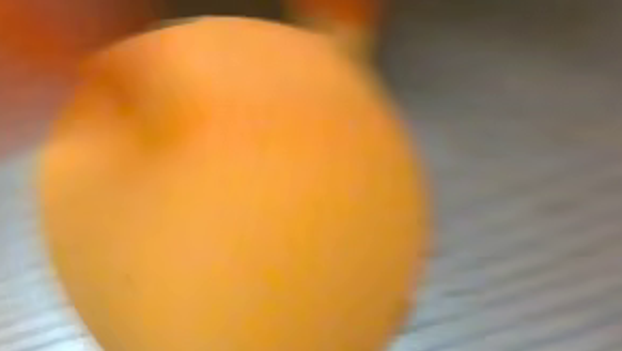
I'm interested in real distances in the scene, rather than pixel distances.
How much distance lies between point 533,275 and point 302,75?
66mm

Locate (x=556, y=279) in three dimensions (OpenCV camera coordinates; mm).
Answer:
(51, 21, 158)

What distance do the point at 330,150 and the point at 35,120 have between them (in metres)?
0.063

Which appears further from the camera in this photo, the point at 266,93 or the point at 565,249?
the point at 565,249

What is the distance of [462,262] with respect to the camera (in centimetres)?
15.6

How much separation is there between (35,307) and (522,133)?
0.113m

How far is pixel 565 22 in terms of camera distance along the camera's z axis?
140 millimetres

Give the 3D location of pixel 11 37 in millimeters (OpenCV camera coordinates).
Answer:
(-62, -28, 136)

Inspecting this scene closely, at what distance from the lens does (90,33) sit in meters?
0.136

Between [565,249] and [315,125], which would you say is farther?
[565,249]

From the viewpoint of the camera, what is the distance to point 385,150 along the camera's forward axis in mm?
143

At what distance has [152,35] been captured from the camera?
0.136 metres

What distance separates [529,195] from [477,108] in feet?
0.071

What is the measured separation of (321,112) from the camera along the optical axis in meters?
0.136

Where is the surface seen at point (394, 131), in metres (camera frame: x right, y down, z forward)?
(0.016, -0.009, 0.145)

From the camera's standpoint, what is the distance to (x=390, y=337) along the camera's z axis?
15.1 cm

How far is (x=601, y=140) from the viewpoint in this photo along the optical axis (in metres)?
0.148

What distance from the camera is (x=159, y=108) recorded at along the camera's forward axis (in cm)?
13.2

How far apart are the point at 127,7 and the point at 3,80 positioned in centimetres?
3.2

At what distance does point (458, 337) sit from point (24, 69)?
11.0cm
